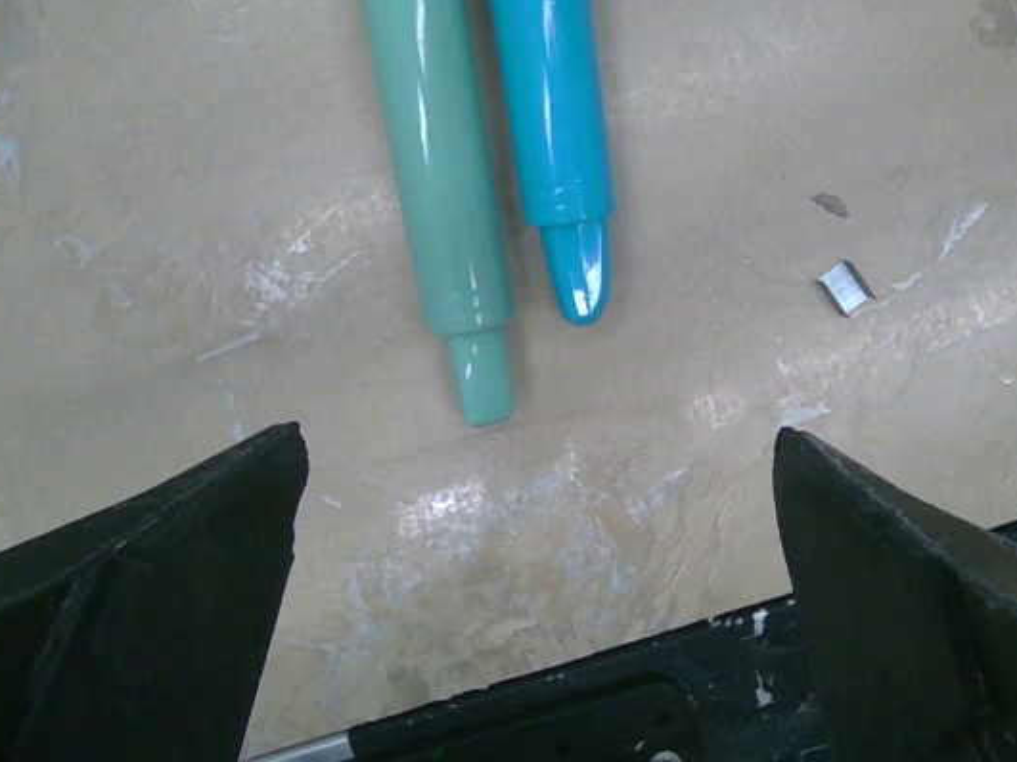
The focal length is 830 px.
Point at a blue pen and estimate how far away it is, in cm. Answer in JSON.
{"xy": [562, 87], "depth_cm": 26.1}
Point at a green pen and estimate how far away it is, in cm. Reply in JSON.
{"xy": [454, 192], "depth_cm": 26.7}
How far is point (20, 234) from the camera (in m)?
0.30
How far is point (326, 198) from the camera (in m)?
0.30
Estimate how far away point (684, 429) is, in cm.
31.1
